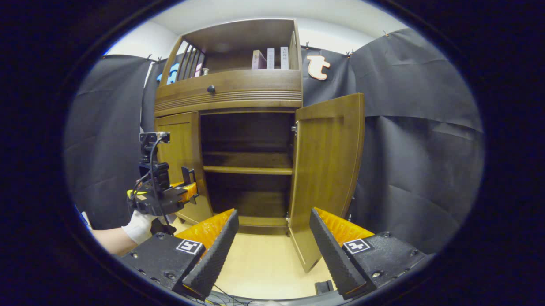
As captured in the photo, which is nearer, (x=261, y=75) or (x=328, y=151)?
(x=328, y=151)

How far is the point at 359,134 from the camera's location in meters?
0.145

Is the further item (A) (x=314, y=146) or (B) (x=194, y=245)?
(A) (x=314, y=146)

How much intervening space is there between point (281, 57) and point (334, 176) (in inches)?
27.53

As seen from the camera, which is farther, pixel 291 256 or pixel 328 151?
pixel 291 256

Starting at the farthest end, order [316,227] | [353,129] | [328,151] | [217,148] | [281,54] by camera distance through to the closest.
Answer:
[217,148] > [281,54] > [328,151] > [353,129] > [316,227]

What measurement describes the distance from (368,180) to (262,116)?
2.895 ft

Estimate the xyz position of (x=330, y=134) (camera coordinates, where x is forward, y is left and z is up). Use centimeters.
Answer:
(21.9, -9.7, 3.6)

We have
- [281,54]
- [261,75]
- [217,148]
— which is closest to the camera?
[261,75]

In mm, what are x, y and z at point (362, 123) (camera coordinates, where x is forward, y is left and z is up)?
(141, -107, 40)

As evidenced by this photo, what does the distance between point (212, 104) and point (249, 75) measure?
0.511 feet

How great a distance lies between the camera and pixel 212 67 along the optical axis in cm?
71.5

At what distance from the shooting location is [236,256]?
37.8 cm

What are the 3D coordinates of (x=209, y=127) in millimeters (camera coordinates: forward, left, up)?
(775, 376, 176)

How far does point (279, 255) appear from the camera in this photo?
402 millimetres

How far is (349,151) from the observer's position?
0.165 meters

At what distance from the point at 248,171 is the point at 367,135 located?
2.911 ft

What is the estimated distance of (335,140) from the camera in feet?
0.664

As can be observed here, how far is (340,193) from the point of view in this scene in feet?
0.584

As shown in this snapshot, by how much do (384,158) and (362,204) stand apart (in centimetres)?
44.8

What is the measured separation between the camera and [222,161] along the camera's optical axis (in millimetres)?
556

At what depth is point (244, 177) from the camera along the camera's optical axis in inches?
33.14

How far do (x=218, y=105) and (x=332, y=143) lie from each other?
1.161 ft
